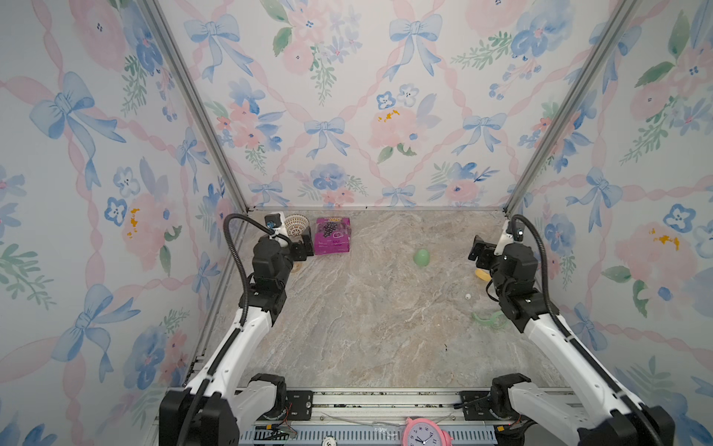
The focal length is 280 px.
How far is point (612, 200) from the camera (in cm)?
75.7
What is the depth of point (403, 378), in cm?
80.7
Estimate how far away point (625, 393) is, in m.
0.412
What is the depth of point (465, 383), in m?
0.800
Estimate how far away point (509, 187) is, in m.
1.190
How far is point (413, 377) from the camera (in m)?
0.811
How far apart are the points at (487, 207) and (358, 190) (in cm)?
59.9
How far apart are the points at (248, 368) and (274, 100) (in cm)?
84.1
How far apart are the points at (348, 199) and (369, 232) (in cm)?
19.4
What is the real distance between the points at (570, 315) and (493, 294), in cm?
23.7
